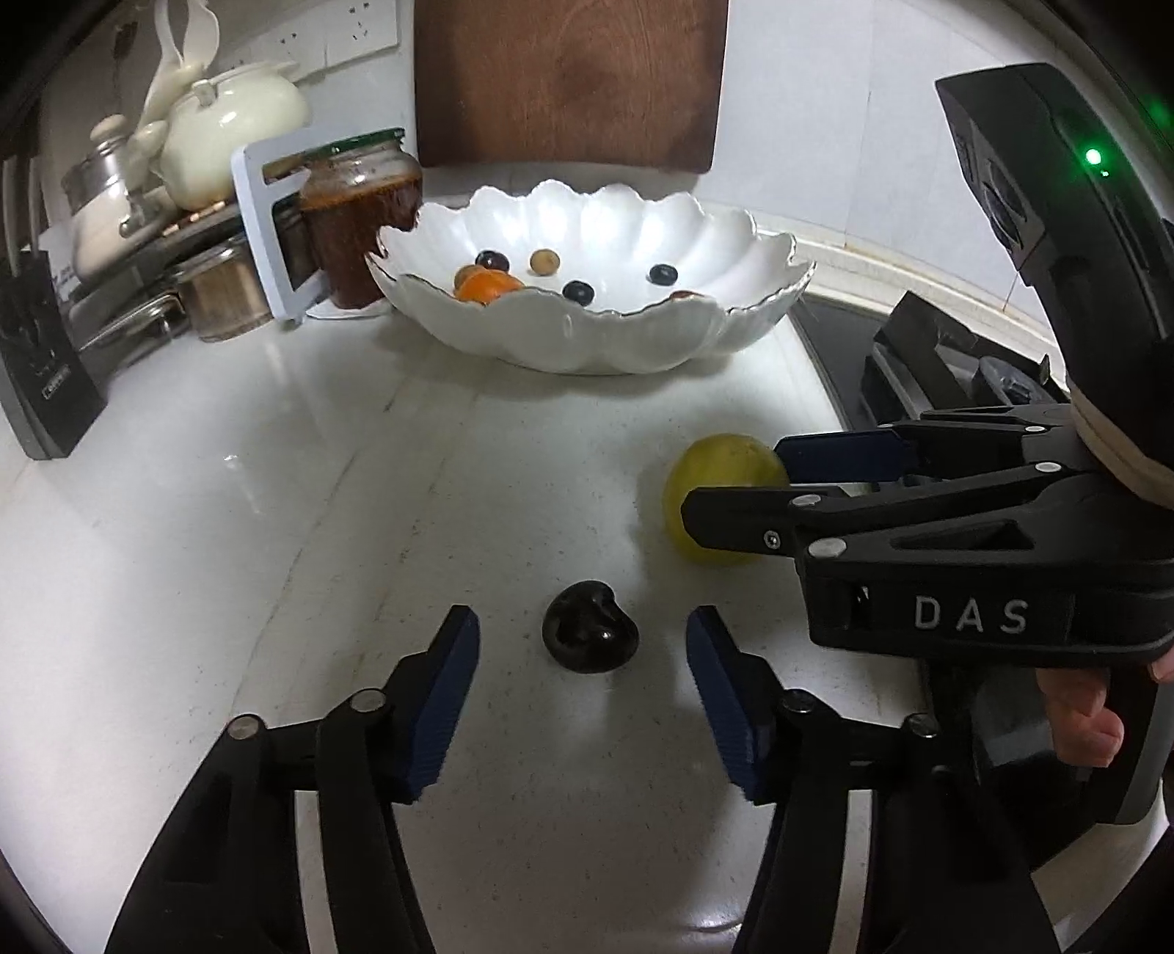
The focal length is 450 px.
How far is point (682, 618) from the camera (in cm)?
15.3
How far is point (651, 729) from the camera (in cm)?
12.7
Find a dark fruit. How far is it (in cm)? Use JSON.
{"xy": [588, 634], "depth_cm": 12.8}
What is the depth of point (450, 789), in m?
0.112
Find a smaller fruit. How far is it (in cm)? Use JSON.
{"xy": [544, 263], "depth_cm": 31.3}
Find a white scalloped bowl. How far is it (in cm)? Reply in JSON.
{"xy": [609, 236], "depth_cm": 35.0}
